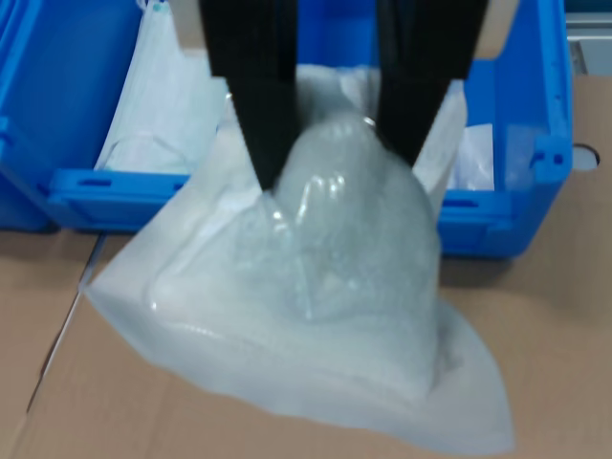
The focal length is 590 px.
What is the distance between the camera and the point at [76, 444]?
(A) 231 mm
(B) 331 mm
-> (B) 331 mm
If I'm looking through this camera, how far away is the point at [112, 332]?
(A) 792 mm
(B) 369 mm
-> (B) 369 mm
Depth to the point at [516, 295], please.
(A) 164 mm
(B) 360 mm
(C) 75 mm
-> (B) 360 mm
